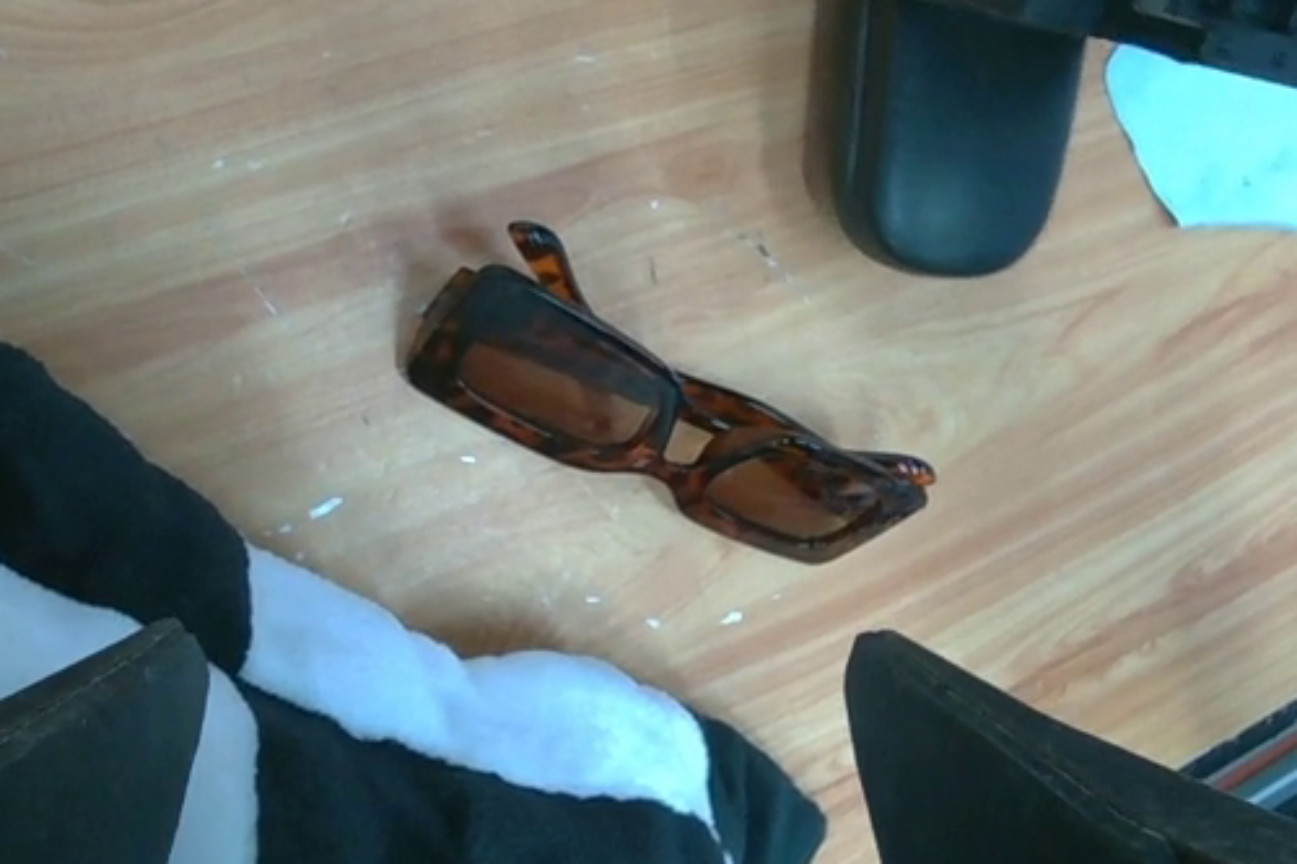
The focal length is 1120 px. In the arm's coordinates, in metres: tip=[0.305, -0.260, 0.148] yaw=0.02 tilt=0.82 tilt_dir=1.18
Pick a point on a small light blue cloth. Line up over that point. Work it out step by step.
Small light blue cloth: pixel (1238, 138)
Spot straight below the gripper: (311, 501)
Gap right in the picture ~ 0.308 m
Gap up in the picture ~ 0.112 m
Picture right, in the arm's axes = (cos(yaw), sin(yaw)) = (cos(0.02), sin(0.02)) = (1.000, 0.020)
Picture up, in the arm's axes = (-sin(yaw), cos(yaw)) = (-0.020, 1.000)
Move = gap right * picture right + gap up * picture up = 0.308 * (1.000, 0.020) + 0.112 * (-0.020, 1.000) = (0.306, 0.118) m
Goal = tip + move = (0.305, -0.260) + (0.306, 0.118) = (0.611, -0.142) m
Distance to move = sqrt(0.306**2 + 0.118**2) = 0.328 m
Already lined up (within 0.02 m)? 0.328 >= 0.02, so no
